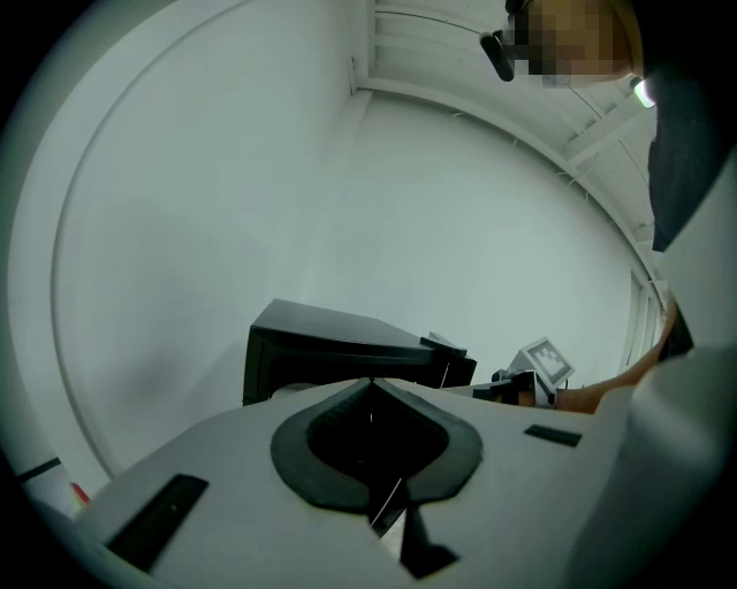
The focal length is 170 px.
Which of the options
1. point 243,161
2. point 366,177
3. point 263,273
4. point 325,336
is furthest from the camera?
point 366,177

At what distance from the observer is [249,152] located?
42.3 cm

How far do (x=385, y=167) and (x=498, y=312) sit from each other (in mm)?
1200

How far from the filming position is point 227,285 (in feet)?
1.694

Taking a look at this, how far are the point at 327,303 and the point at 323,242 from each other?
353 mm

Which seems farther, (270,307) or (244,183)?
(244,183)

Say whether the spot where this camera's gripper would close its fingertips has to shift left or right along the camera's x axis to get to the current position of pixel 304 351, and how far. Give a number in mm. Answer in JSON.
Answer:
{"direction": "left", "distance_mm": 95}

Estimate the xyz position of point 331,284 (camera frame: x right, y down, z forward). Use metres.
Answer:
(-0.215, -0.052, 0.963)

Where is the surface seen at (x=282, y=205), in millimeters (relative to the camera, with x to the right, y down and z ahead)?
(-410, -421, 722)

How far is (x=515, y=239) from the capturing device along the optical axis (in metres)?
0.992

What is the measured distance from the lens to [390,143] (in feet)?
3.207

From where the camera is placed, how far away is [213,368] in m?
0.478

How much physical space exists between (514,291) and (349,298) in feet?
3.627

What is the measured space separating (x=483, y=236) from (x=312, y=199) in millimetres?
1091

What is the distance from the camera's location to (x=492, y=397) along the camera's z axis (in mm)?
147

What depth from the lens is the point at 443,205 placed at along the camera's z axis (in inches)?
38.70

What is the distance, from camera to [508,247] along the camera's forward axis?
3.252ft

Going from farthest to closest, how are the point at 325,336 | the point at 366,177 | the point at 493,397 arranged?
the point at 366,177, the point at 325,336, the point at 493,397

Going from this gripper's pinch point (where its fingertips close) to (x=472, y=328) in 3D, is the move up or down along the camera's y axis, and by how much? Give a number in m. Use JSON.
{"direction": "down", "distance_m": 0.164}

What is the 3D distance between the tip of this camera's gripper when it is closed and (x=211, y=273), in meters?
0.613

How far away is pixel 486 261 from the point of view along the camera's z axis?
988mm

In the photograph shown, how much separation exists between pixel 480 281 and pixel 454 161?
867 millimetres

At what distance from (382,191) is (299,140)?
54.4cm

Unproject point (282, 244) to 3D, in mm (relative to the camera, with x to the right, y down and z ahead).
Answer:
(-443, -253, 818)

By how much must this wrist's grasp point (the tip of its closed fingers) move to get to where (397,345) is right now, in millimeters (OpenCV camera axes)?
(42, 38, 186)

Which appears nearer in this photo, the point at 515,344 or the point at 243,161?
the point at 243,161

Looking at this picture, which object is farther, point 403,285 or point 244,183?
point 403,285
